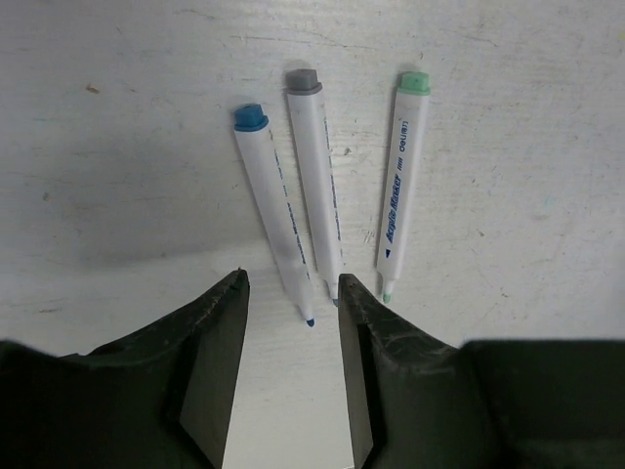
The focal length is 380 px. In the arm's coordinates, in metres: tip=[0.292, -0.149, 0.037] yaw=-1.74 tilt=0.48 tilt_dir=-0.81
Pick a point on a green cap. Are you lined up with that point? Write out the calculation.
Green cap: at (415, 82)
Going straight down, the gripper lands at: (279, 254)
Gap right in the image: about 0.054 m
Gap up in the image: about 0.068 m
Image right, in the arm's axes = (cos(yaw), sin(yaw)) = (cos(-1.74), sin(-1.74)) = (-0.168, -0.986)
Image up, in the arm's axes = (-sin(yaw), cos(yaw)) = (0.986, -0.168)
Move = gap right * image right + gap up * image up = 0.054 * (-0.168, -0.986) + 0.068 * (0.986, -0.168) = (0.058, -0.065) m
New position = tip + move = (0.292, -0.149) + (0.058, -0.065) = (0.350, -0.214) m
Distance to move = sqrt(0.058^2 + (-0.065)^2) = 0.087 m
Lined up (within 0.02 m)? 0.087 >= 0.02, so no
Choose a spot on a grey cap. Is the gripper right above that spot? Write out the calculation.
Grey cap: at (303, 82)
Going straight down, the gripper lands at: (279, 254)
Gap right in the image: about 0.011 m
Gap up in the image: about 0.070 m
Image right, in the arm's axes = (cos(yaw), sin(yaw)) = (cos(-1.74), sin(-1.74)) = (-0.168, -0.986)
Image up, in the arm's axes = (-sin(yaw), cos(yaw)) = (0.986, -0.168)
Move = gap right * image right + gap up * image up = 0.011 * (-0.168, -0.986) + 0.070 * (0.986, -0.168) = (0.067, -0.023) m
New position = tip + move = (0.292, -0.149) + (0.067, -0.023) = (0.359, -0.172) m
Distance to move = sqrt(0.067^2 + (-0.023)^2) = 0.071 m
Lined up (within 0.02 m)? 0.071 >= 0.02, so no
